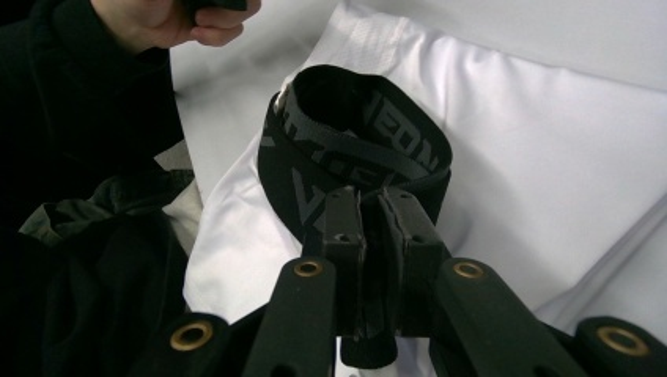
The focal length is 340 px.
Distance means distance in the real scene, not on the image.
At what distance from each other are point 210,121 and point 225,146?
0.156ft

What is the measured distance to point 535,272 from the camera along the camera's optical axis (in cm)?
13.1

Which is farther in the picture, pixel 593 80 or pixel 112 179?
pixel 112 179

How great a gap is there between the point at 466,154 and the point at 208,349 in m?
0.152

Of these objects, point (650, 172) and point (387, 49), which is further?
point (387, 49)

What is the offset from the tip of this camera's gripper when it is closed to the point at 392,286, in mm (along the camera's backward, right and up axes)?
(33, 5, -16)

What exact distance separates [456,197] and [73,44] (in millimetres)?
323

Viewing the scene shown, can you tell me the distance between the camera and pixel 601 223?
0.419 feet

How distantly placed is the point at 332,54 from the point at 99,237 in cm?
35.0

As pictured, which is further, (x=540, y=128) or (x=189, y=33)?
(x=189, y=33)

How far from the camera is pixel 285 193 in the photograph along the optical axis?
0.140 meters

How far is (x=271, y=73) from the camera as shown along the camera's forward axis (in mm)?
297

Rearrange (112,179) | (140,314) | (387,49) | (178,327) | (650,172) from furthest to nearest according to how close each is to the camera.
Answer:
(112,179) > (140,314) > (387,49) > (650,172) > (178,327)

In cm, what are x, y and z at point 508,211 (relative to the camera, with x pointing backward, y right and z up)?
(-14.7, 7.6, -1.0)

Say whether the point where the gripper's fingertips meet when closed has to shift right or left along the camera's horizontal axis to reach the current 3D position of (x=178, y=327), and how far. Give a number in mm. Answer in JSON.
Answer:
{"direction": "left", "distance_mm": 34}

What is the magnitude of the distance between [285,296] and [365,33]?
0.186m

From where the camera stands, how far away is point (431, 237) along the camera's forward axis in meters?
0.073

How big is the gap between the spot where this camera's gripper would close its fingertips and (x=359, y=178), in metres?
0.038

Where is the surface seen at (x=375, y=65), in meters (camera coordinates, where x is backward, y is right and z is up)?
(-0.207, 0.025, 0.075)

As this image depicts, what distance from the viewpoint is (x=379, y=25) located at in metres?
0.206

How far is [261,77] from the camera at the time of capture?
0.992 ft

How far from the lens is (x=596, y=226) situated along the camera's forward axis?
12.8cm

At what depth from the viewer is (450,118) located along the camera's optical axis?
185 mm

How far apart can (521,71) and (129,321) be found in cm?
34.9

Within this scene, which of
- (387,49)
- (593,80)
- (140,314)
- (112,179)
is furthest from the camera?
(112,179)

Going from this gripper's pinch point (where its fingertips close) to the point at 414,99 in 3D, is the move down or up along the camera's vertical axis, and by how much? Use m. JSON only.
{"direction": "up", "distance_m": 0.059}

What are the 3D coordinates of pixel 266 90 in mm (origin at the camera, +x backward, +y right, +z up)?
(-290, -56, 83)
